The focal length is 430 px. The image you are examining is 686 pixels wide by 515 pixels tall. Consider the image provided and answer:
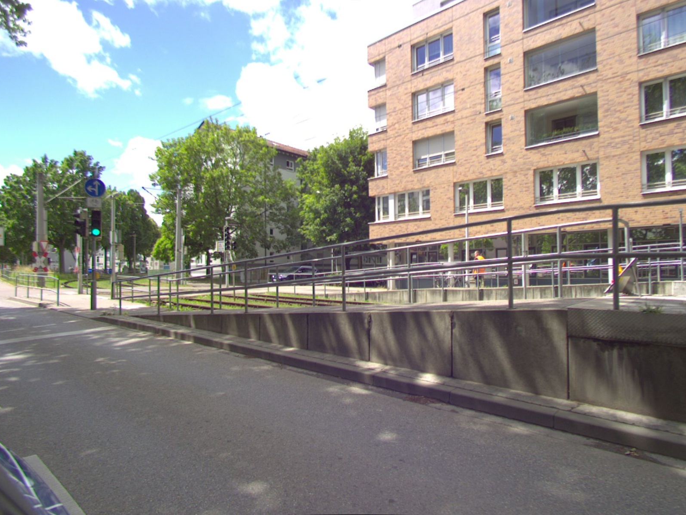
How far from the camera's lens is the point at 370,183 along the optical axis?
87.7ft

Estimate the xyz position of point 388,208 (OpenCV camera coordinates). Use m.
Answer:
(2.79, -2.89, 25.98)

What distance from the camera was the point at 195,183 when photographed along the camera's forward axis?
115 ft

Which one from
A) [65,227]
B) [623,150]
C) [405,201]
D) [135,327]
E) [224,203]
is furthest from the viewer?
[65,227]

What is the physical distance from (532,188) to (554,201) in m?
1.12

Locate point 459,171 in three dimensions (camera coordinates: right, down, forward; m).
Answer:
(6.22, -4.44, 22.51)

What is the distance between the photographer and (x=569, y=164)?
18972mm

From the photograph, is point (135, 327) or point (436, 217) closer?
point (135, 327)

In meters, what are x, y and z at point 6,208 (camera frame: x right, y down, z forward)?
(-39.92, -5.67, 52.33)

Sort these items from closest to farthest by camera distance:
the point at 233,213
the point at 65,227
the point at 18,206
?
the point at 233,213 → the point at 18,206 → the point at 65,227

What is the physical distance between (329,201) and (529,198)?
1345 cm

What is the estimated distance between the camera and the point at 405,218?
82.7 feet

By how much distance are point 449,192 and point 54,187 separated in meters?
47.0

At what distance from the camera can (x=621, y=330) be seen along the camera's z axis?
347cm

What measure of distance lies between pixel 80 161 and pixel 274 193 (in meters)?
28.1

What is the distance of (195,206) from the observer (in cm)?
3576

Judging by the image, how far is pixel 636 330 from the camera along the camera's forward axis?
3452mm

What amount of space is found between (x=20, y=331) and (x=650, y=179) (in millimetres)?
21530

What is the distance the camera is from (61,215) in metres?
51.2

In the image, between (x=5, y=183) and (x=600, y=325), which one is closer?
(x=600, y=325)

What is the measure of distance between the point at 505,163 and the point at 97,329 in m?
18.4

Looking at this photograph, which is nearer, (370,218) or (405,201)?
(405,201)

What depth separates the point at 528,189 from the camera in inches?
783
